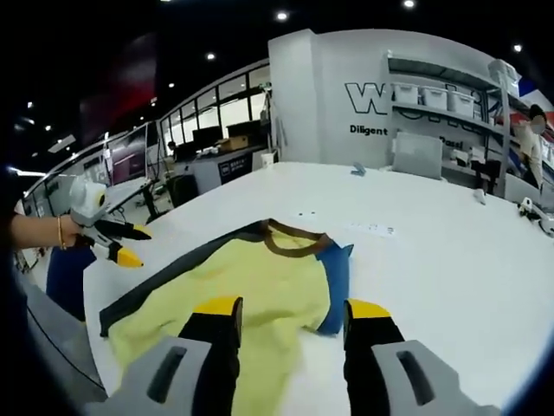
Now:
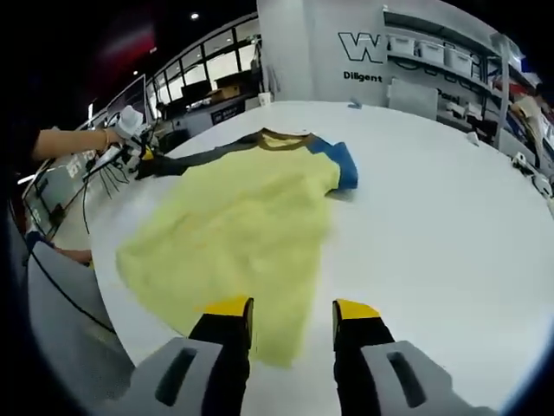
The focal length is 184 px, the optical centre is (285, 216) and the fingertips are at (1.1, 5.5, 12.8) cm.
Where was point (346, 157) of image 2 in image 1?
[342, 275]
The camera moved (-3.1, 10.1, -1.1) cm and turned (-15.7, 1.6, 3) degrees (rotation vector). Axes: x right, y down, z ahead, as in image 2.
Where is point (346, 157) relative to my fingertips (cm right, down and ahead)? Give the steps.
Same point in image 1: (342, 275)
Lens distortion: too large to triangulate
Depth by eye ≈ 28.5 cm
Right of the camera ≈ 10.3 cm
Down from the camera ≈ -9.9 cm
From the fingertips = (right, down, depth) - fingertips = (10.3, -9.9, 28.5) - (1.1, 5.5, 12.8) = (9.2, -15.4, 15.7) cm
If I closed now, would that point be between the fingertips? no
